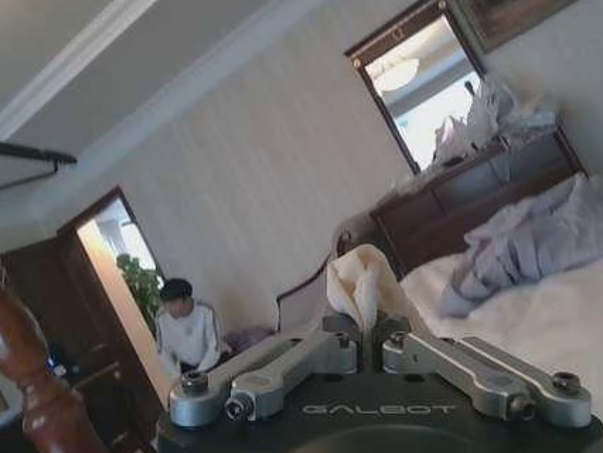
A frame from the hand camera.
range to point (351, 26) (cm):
363
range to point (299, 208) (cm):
407
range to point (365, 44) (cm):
354
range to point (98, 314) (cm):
512
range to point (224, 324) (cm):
457
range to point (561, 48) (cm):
308
